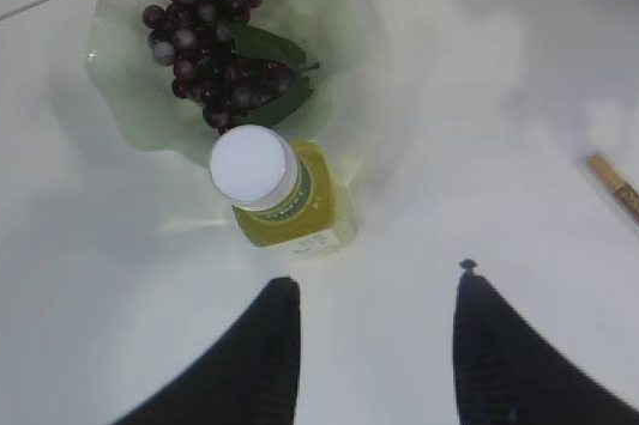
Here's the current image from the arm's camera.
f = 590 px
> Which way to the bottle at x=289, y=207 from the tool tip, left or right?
left
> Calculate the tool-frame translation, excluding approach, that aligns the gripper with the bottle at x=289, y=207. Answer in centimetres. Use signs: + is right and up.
[-4.4, -6.2]
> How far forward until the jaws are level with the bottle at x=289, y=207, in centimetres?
18.3
